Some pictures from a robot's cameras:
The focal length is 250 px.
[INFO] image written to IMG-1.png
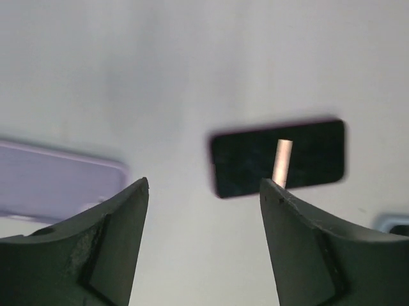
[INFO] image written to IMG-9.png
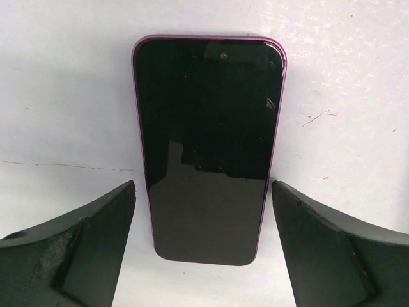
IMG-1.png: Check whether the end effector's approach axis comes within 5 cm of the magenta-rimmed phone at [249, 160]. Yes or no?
No
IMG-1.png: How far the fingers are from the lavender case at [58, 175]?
17.6 cm away.
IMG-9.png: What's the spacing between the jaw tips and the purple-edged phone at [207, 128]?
Something like 3.6 cm.
